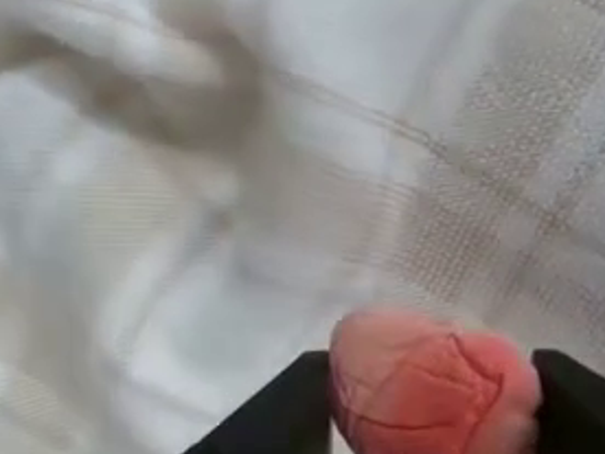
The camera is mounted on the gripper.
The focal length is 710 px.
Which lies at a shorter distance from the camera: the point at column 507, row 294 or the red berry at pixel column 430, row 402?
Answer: The red berry at pixel column 430, row 402
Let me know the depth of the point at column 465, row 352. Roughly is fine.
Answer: Approximately 4 inches
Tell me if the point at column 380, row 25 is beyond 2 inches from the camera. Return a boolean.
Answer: True
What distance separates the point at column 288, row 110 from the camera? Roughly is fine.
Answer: Approximately 5 inches
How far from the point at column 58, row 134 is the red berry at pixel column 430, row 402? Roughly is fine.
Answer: Approximately 4 inches
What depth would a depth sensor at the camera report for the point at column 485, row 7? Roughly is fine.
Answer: Approximately 5 inches
